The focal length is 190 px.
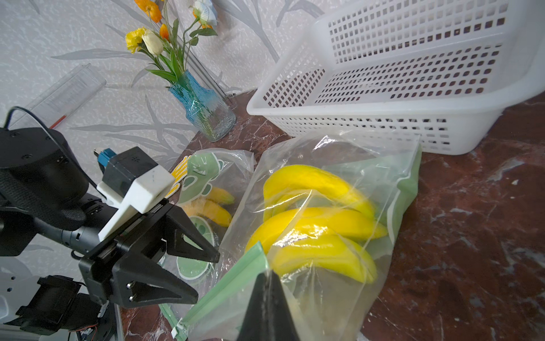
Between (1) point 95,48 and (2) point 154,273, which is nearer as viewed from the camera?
(2) point 154,273

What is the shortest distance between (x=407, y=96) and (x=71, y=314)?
29.46 inches

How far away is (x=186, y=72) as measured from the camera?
0.545 m

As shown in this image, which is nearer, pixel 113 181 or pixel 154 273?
pixel 113 181

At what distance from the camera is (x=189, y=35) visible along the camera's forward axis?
0.573 metres

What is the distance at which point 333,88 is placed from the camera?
0.411 metres

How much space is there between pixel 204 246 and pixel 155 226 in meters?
0.058

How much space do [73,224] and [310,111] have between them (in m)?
0.288

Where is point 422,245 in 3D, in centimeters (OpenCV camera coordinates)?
(15.6, 6.8, 19.0)

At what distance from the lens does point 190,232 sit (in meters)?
0.227

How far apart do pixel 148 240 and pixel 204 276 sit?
15.3 cm

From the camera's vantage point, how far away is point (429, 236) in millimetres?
191

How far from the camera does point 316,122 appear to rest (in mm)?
283

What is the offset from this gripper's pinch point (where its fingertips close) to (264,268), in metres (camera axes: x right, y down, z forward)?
(-0.001, -0.004, 0.004)

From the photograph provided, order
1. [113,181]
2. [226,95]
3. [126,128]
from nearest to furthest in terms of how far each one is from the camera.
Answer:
[113,181] < [126,128] < [226,95]

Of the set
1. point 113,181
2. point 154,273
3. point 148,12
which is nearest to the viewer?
point 113,181

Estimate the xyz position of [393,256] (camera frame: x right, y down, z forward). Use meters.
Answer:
(0.133, 0.082, 0.199)

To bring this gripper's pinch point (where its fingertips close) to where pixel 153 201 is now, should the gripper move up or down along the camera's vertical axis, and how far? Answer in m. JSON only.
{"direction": "up", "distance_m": 0.027}

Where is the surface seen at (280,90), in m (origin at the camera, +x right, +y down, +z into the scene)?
(0.030, -0.158, 0.399)

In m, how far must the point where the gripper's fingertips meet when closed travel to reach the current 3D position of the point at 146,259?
0.151

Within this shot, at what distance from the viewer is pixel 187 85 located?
1.807 ft

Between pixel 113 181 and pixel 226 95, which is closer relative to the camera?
pixel 113 181

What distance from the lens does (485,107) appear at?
5.03 inches

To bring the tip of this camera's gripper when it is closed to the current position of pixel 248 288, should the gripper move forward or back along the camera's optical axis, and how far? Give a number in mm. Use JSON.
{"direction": "forward", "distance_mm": 27}

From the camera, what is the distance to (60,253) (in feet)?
2.078

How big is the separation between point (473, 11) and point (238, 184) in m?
0.427

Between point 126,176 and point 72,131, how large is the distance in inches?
27.91
